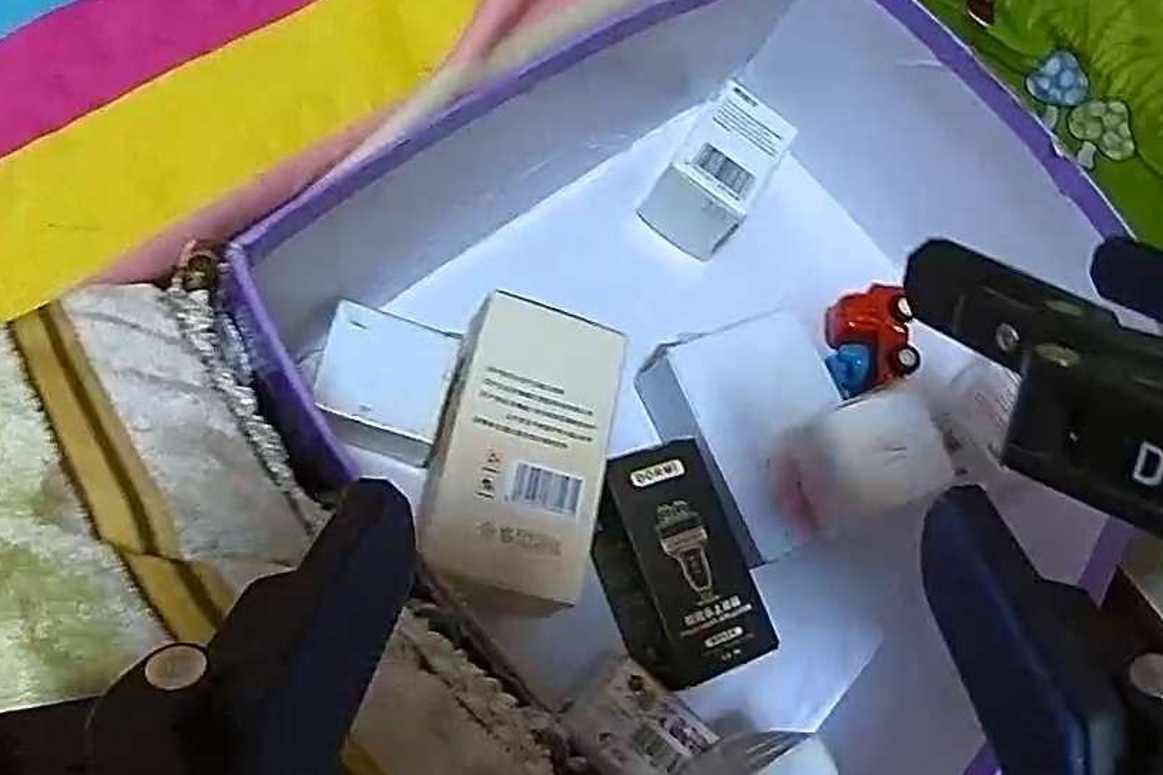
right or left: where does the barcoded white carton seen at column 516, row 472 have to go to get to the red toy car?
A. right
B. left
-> A. right
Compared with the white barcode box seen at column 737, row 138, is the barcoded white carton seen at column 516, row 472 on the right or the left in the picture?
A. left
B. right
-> A. left
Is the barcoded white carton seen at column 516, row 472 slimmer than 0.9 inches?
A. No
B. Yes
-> A. No
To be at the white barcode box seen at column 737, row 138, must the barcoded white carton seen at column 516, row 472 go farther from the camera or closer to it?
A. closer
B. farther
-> B. farther
